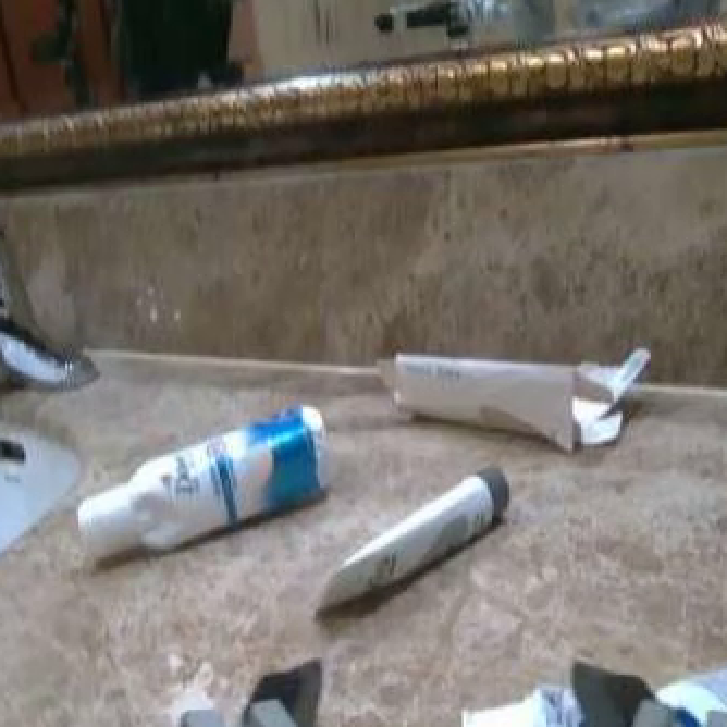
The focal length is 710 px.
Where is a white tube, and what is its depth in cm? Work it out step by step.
Pixel: (458, 514)
Endpoints: (318, 605), (507, 485)
Apparent size = √((507 - 318)² + (605 - 485)²) = 224 px
Physical size ≈ 11.7 cm
Depth = focal length · physical size / apparent size = 710 · 11.7 / 224 = 37.1 cm
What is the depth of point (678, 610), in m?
0.313
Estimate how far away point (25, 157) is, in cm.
69.4
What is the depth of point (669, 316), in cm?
48.7
